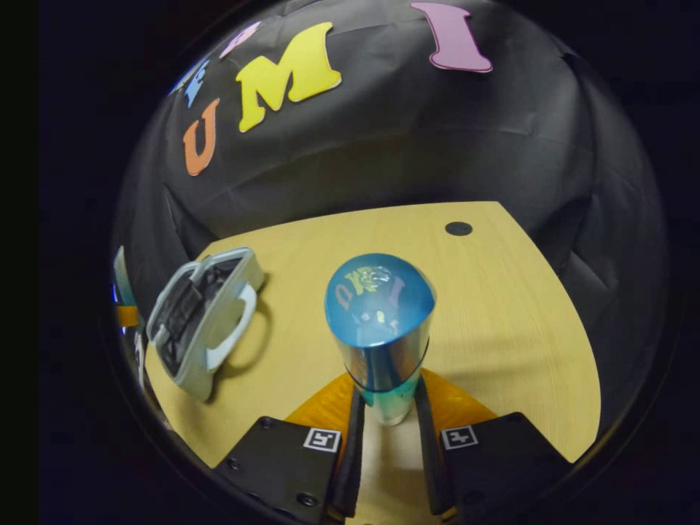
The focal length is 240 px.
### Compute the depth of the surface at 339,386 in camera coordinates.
11.6 centimetres.

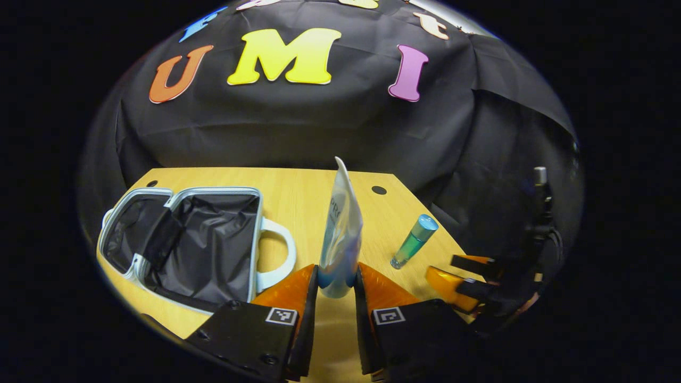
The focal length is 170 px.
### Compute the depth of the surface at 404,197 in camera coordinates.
52.6 centimetres.

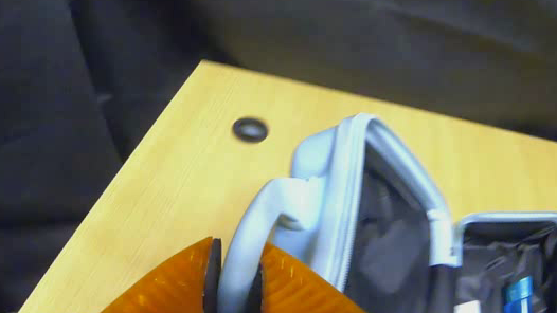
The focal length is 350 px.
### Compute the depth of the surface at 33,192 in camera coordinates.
61.3 centimetres.

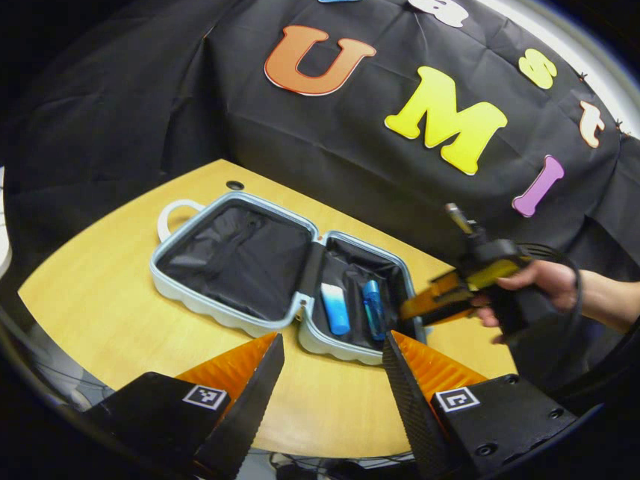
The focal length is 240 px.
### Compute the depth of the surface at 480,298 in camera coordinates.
23.7 centimetres.

